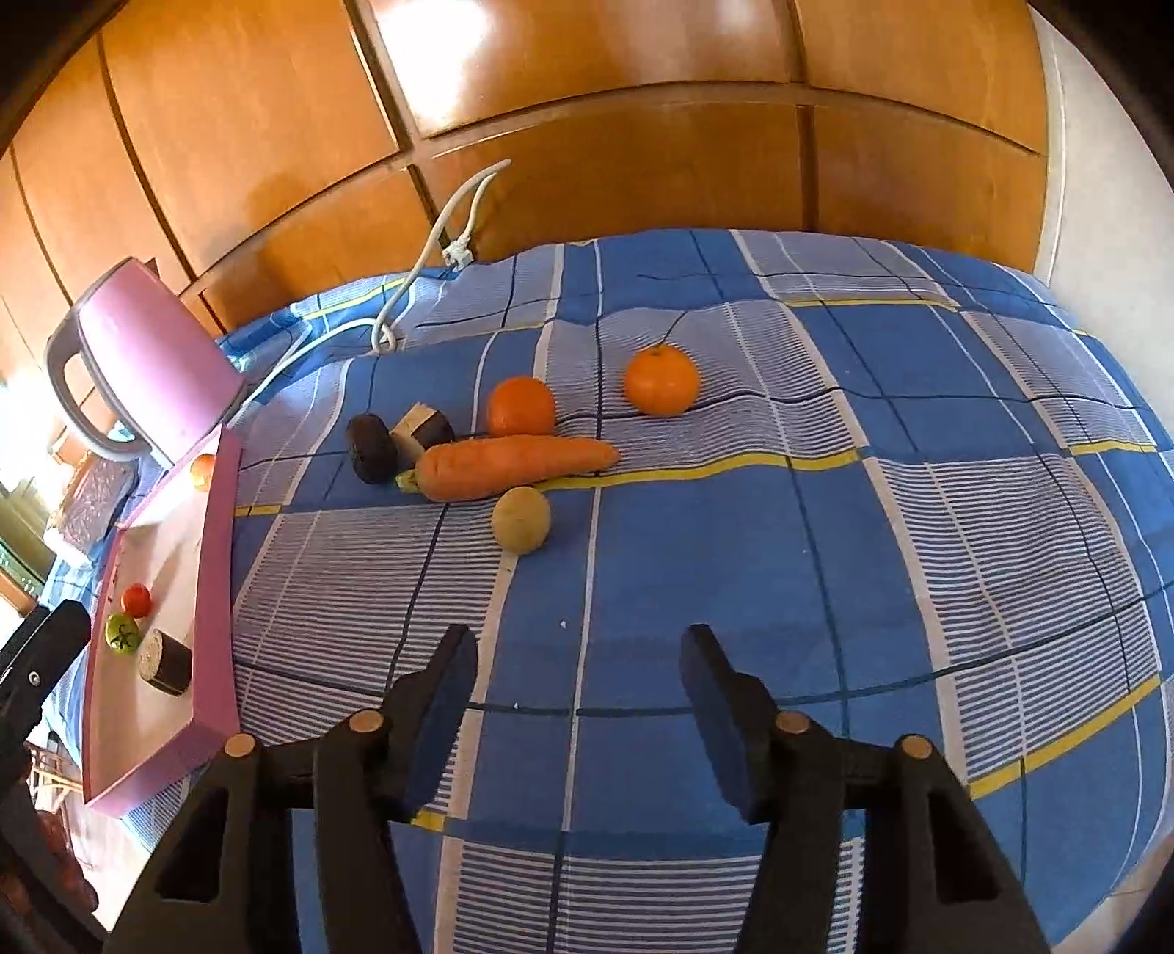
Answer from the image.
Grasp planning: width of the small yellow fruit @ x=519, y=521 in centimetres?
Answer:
I'd put it at 2.6 cm.
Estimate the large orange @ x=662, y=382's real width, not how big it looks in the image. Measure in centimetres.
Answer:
About 3.8 cm across.
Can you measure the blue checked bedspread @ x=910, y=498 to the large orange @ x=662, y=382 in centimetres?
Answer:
Around 13.2 cm.
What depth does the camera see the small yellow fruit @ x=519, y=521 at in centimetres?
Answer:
Approximately 18.5 cm.
